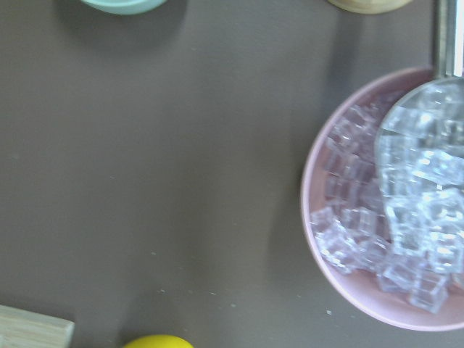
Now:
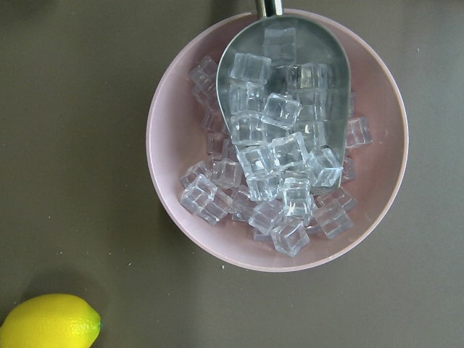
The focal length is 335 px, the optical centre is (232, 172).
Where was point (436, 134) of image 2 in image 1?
out of view
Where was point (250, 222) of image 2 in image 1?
[385, 274]
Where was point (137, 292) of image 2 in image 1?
[239, 335]
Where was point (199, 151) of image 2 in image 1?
[318, 194]
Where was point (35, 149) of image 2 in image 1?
[143, 182]
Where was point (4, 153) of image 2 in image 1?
[111, 184]
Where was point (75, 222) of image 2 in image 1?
[179, 258]
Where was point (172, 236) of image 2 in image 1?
[278, 278]
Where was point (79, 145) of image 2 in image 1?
[189, 180]
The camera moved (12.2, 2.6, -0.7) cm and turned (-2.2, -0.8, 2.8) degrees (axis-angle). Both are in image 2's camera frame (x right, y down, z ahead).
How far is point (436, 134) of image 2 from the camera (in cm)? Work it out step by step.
Match in image 1: out of view, so can't triangulate
Depth ≈ 35.5 cm
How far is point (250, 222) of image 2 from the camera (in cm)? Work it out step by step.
Match in image 1: (385, 274)
Lens distortion: small
Without the rotation = (385, 274) rotated by (2.2, 0.8, -2.8) degrees = (394, 253)
Shift in x = 394 - 250 = 144 px
Pixels from centre = 394 - 232 = 162 px
Depth = (focal length * move right - pixels from centre * move ahead) / shift = (335 * 12.2 - 162 * (-0.7)) / 144 = (4087 - (-113.4)) / 144 = 4200.4 / 144 = 29.2 cm
